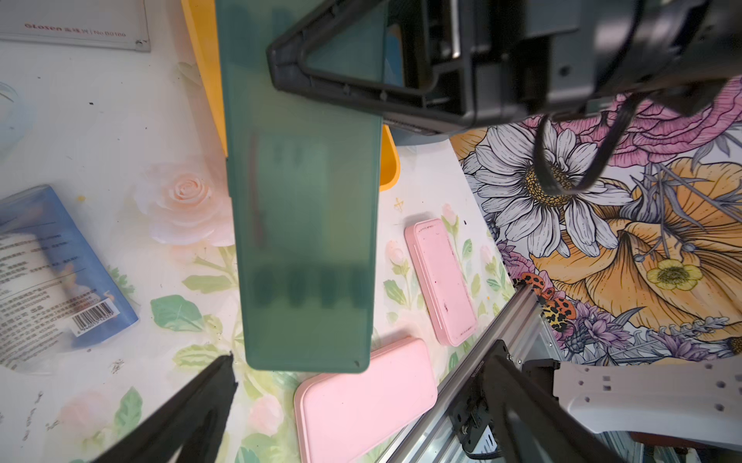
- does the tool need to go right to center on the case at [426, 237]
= yes
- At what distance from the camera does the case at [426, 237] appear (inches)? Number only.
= 18.2
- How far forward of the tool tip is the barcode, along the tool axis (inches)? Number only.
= 4.2
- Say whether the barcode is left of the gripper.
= yes
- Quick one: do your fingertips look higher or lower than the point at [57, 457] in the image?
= higher
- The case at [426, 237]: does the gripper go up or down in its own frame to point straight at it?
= down
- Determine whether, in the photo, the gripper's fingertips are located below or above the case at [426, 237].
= below
